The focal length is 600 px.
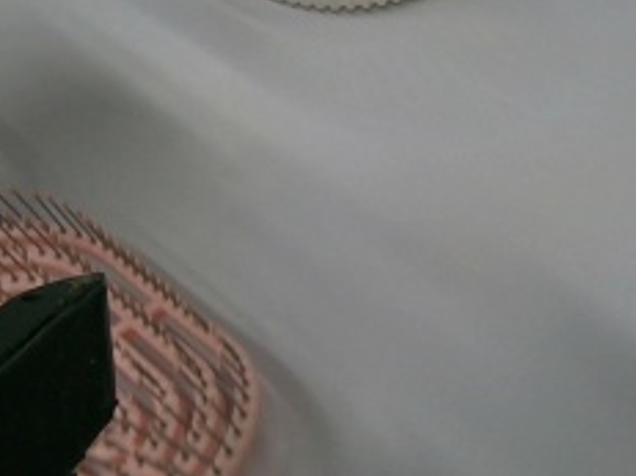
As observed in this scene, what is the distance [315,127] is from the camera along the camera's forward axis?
231 mm

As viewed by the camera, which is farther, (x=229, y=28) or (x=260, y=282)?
(x=229, y=28)

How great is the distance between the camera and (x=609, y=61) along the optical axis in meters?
0.228

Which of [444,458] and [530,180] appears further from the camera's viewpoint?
[530,180]

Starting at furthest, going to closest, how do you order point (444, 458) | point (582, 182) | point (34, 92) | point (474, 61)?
1. point (34, 92)
2. point (474, 61)
3. point (582, 182)
4. point (444, 458)

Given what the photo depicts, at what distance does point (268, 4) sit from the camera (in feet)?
0.944

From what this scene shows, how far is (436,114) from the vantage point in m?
0.226

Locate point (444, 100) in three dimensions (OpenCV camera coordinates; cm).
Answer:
(4.9, -5.3, 23.0)

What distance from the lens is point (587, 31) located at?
241 mm

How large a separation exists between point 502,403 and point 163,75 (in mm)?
198

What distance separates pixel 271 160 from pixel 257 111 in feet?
0.096

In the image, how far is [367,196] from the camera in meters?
0.207

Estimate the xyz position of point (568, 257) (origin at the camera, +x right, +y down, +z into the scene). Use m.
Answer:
(0.077, 0.006, 0.180)

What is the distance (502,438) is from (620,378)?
1.44 inches

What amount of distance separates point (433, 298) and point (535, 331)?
0.100 feet

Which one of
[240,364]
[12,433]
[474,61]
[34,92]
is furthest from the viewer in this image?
[34,92]

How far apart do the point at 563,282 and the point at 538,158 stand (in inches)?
2.00

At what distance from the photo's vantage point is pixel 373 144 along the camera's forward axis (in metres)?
0.221

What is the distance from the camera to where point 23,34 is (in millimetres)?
307

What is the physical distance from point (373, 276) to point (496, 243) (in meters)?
0.041

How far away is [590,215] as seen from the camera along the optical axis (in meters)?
0.187

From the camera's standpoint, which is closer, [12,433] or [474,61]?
[12,433]

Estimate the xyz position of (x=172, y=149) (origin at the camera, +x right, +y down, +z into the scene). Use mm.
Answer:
(-57, -34, 237)
